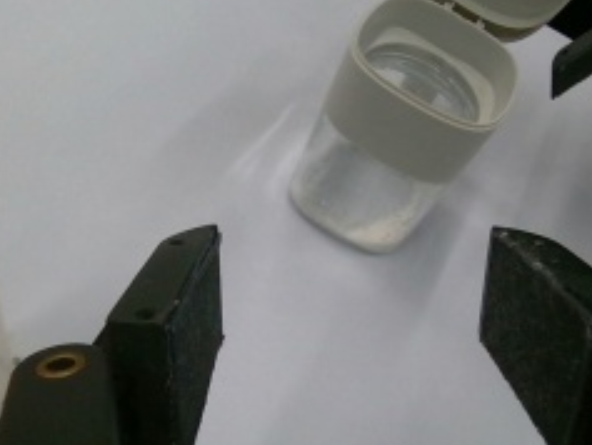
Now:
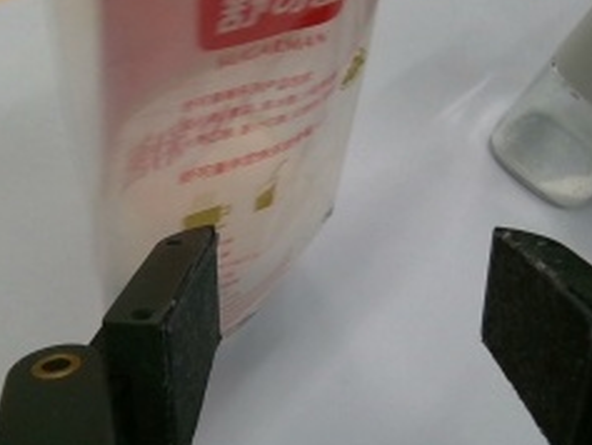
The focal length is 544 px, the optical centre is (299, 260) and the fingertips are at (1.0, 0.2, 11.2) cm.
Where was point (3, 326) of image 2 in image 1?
out of view
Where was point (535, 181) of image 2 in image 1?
[343, 231]
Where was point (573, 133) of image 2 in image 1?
[373, 175]
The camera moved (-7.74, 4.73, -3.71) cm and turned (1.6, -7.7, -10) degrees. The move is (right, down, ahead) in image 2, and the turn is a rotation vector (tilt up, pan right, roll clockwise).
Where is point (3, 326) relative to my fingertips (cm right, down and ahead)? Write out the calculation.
Same point in image 1: out of view, so can't triangulate
Depth by eye ≈ 21.8 cm
Right of the camera = (x - centre x) * depth / focal length = (3 - 299) * 21.8 / 544 = -11.9 cm
Down from the camera = (y - centre y) * depth / focal length = (326 - 260) * 21.8 / 544 = 2.6 cm
From the fingertips = (right, down, depth) - fingertips = (-11.9, 2.6, 21.8) - (1.0, 0.2, 11.2) = (-12.9, 2.4, 10.6) cm
Would closing now pinch that exact spot? no
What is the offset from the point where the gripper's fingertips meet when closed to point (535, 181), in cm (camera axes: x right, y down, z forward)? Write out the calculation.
Same point in image 1: (343, 231)
Lens distortion: small
With the camera's turn undone = (343, 231) rotated by (-1.6, 7.7, 10) degrees = (421, 260)
Disparity in x = 421 - 535 = -114 px
Pixels from centre = 421 - 299 = 122 px
Depth = (focal length * move right - pixels from centre * move ahead) / disparity = (544 * (-7.74) - 122 * (-3.71)) / (-114) = (-4210.56 - (-452.62)) / (-114) = -3757.94 / (-114) = 33.0 cm
Right of the camera = (x - centre x) * depth / focal length = (535 - 299) * 33.0 / 544 = 14.3 cm
Down from the camera = (y - centre y) * depth / focal length = (181 - 260) * 33.0 / 544 = -4.8 cm
From the fingertips = (right, down, depth) - fingertips = (14.3, -4.8, 33.0) - (1.0, 0.2, 11.2) = (13.3, -5.0, 21.8) cm
Would closing now pinch that exact spot? no
